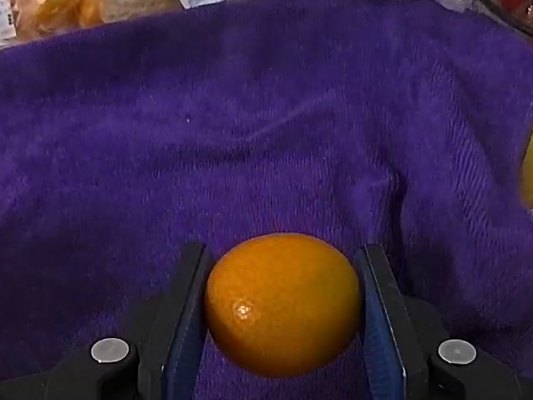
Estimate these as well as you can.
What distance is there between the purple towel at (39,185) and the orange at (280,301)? 158mm
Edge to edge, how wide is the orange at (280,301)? 33mm
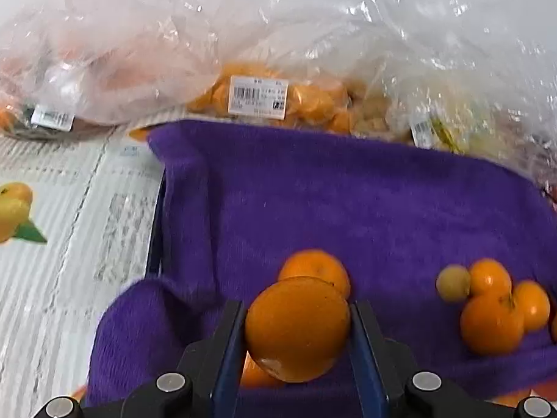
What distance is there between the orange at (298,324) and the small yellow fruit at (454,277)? 169mm
